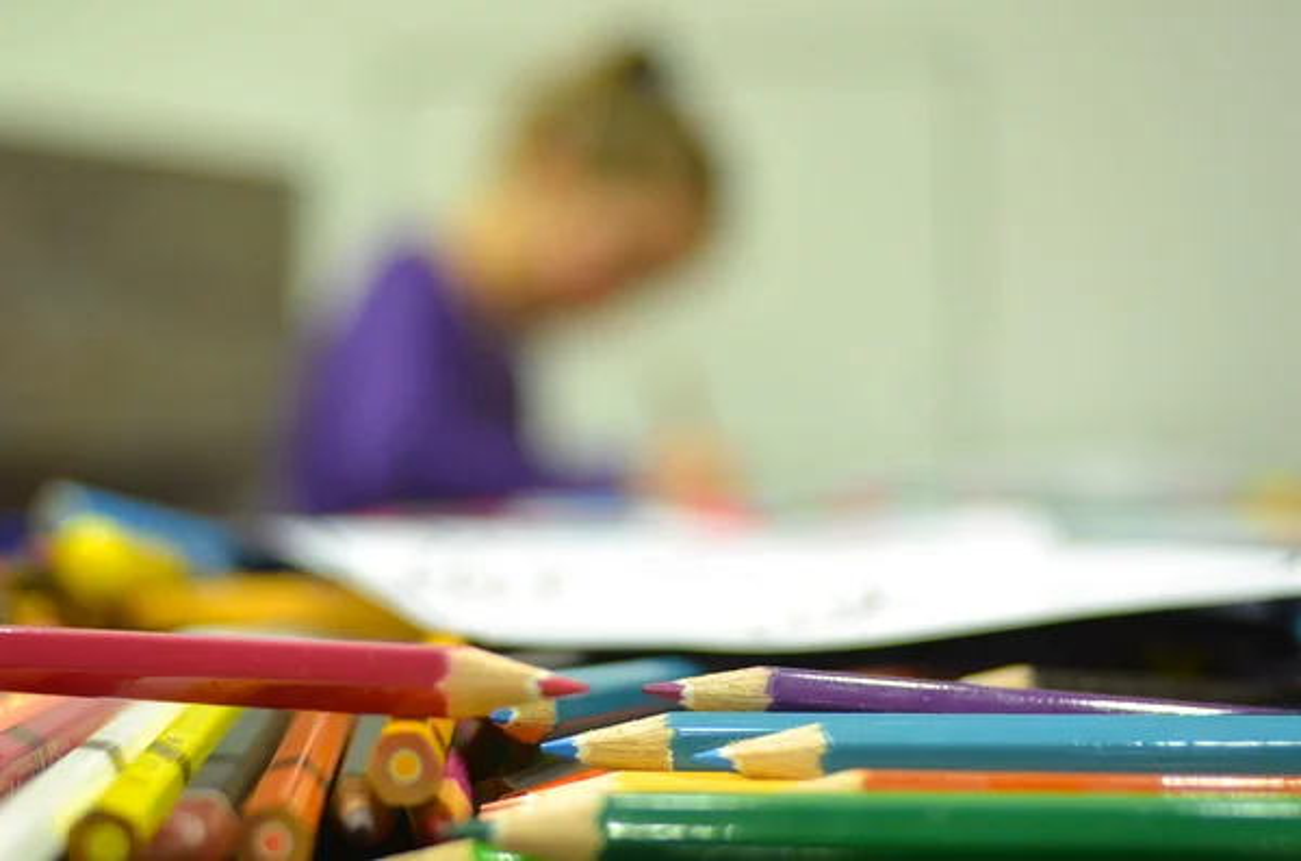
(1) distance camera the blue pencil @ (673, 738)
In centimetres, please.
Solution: 25.8
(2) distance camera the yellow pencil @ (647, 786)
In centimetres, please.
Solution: 24.5
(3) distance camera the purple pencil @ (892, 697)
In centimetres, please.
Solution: 27.3
